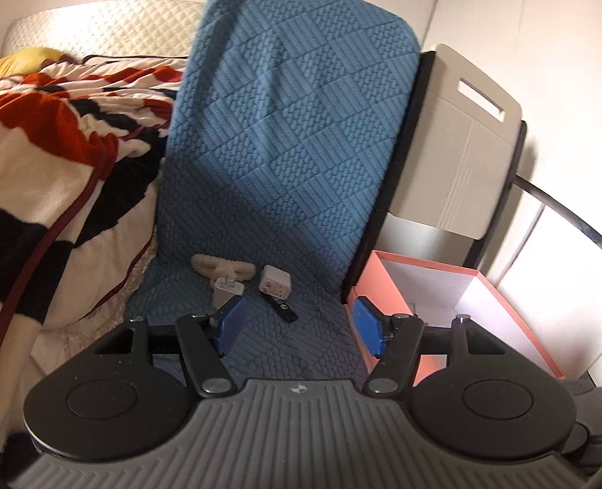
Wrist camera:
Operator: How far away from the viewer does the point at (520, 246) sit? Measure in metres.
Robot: About 0.557 metres
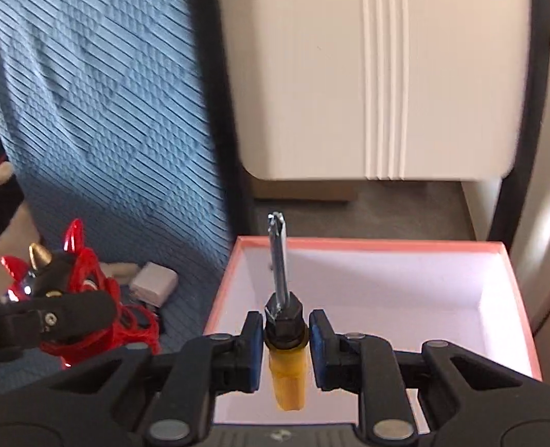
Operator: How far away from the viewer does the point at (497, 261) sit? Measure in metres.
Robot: About 0.377 metres
